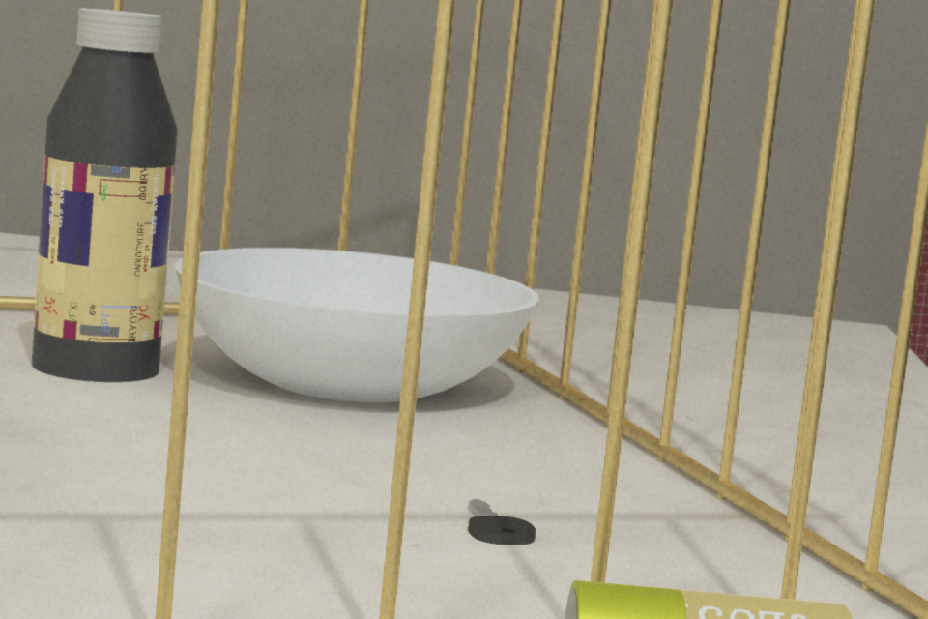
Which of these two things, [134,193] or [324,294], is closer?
[134,193]

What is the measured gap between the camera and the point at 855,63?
48.4 cm

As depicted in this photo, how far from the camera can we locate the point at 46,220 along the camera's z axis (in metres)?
0.731

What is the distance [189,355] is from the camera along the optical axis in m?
0.442

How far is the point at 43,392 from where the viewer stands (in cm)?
70.9

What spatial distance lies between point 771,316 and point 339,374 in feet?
1.238

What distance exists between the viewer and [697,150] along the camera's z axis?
680mm

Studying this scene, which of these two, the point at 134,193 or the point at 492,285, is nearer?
the point at 134,193

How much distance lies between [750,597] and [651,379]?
0.398 meters

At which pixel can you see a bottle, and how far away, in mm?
(106,207), 721 mm

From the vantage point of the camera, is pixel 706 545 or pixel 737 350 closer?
pixel 706 545

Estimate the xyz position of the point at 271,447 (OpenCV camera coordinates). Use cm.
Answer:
(-6.4, 4.6, 66.4)

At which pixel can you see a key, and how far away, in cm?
[498, 526], 58.6 cm

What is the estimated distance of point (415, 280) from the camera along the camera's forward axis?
1.499ft

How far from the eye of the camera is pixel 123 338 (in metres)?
0.733

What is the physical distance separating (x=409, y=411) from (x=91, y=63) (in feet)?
1.014

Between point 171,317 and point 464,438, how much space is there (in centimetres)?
21.2

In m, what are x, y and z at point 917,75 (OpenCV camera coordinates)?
(0.232, -0.119, 1.021)

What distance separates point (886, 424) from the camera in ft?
1.847
